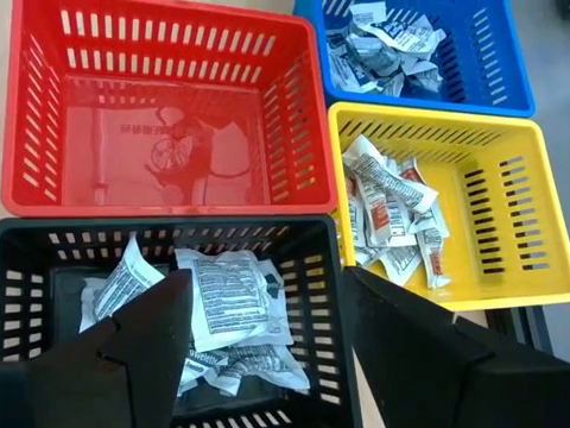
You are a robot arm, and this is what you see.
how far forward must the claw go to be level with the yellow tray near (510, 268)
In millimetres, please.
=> approximately 129 millimetres
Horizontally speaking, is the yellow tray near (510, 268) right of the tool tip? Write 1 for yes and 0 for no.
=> 1
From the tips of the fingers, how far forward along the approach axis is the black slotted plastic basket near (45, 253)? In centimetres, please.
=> approximately 6.9 centimetres
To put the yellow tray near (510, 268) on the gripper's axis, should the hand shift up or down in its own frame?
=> down
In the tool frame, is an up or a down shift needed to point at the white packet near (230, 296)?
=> down
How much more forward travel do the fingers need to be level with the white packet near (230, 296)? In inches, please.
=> approximately 2.8 inches
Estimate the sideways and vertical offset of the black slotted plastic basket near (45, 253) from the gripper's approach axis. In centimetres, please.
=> 9.8 centimetres left; 2.5 centimetres down
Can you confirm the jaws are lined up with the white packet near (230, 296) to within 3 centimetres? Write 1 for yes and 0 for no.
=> 0
